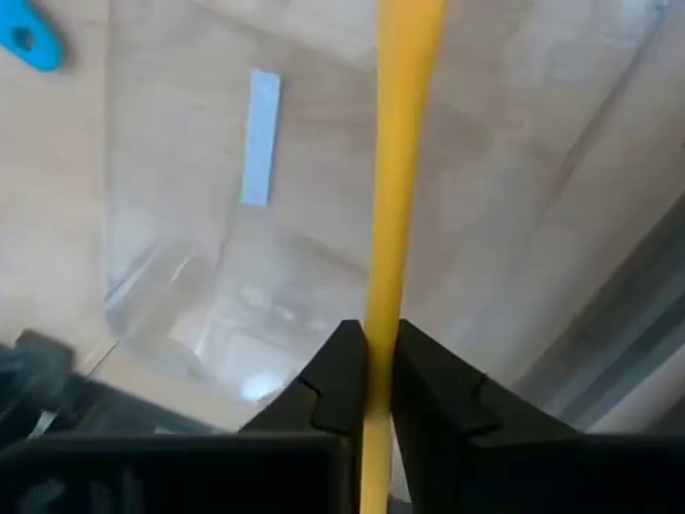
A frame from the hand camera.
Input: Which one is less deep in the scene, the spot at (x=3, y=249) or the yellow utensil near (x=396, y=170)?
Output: The yellow utensil near (x=396, y=170).
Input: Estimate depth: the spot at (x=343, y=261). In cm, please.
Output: Roughly 17.1 centimeters.
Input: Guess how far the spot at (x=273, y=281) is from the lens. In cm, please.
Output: Roughly 18.1 centimeters.
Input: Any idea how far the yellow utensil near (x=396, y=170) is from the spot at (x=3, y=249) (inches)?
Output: Roughly 7.7 inches.
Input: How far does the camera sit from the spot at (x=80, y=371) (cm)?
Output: Roughly 23.2 centimeters.
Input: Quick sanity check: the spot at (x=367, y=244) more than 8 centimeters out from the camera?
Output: Yep.
